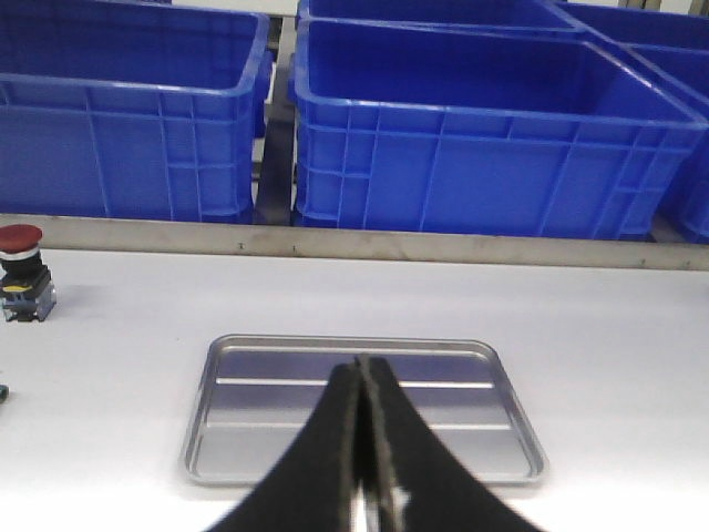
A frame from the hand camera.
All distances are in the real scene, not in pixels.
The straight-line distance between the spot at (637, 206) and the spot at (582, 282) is 10 centimeters.
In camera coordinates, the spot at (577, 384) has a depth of 45 centimeters.
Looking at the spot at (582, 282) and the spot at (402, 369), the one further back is the spot at (582, 282).
